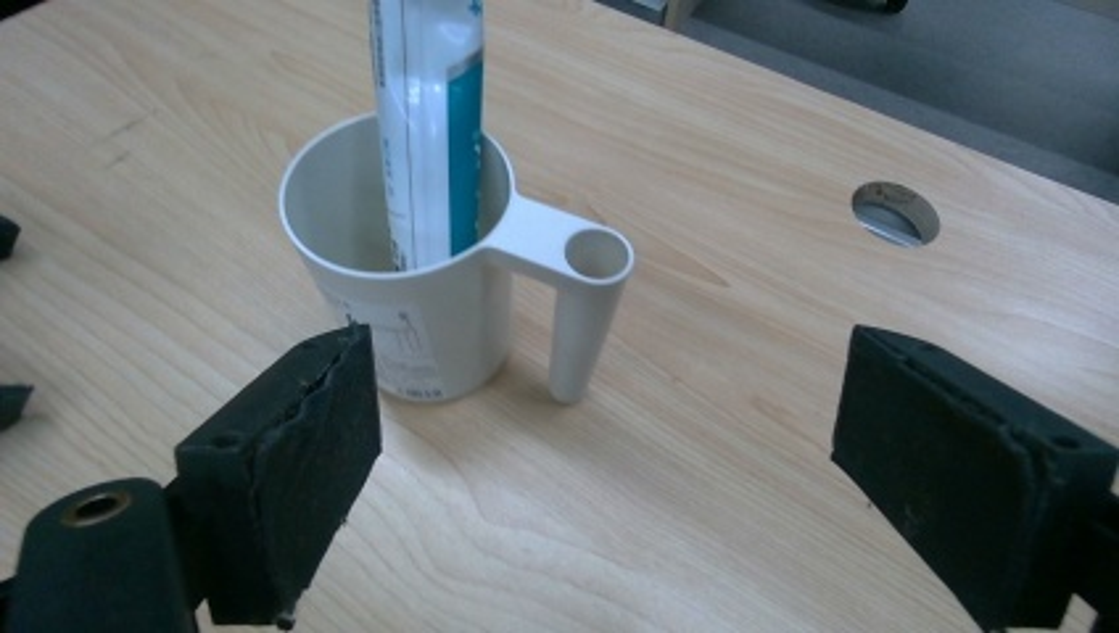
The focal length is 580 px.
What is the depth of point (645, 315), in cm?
28.0
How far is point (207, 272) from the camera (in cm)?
27.9
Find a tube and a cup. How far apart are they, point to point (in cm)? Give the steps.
Tube: at (431, 125), depth ≈ 18.2 cm
Cup: at (407, 328), depth ≈ 19.0 cm
Offset across the image ≈ 6.5 cm
Depth offset = 19.0 − 18.2 = 0.8 cm
Straight-line distance = √(offset across the image² + depth offset²) = √(6.5² + 0.8²) = 6.5 cm
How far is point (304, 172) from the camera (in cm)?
19.7
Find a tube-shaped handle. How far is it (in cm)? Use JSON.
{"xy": [576, 291], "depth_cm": 17.3}
